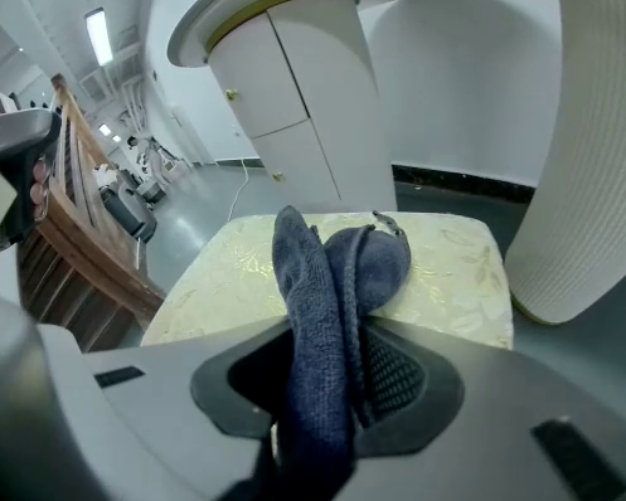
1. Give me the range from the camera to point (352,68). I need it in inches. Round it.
11
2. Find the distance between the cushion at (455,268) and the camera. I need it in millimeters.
113
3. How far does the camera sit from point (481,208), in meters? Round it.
0.57
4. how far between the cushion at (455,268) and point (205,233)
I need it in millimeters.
1460
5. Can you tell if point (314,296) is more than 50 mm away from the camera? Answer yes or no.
yes
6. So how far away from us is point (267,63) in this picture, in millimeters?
252
